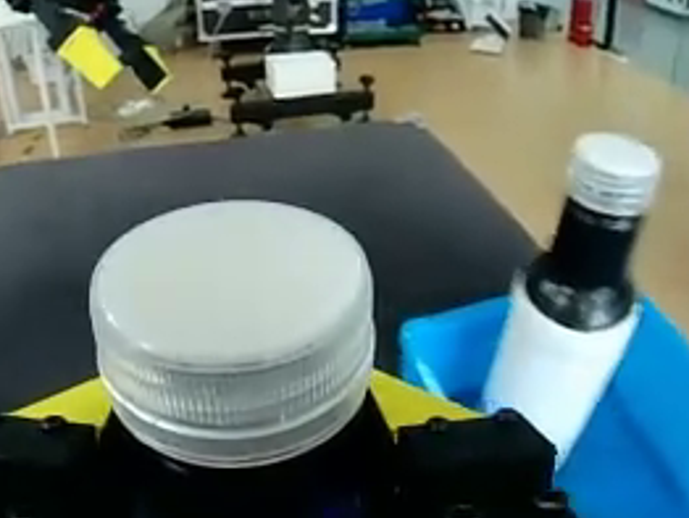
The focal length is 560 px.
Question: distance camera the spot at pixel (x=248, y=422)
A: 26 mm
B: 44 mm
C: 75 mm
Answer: C

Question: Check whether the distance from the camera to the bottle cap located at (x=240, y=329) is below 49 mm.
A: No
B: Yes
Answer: A

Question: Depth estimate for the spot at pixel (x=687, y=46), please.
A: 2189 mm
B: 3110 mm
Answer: B

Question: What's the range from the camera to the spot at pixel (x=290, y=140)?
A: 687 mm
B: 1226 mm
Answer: A

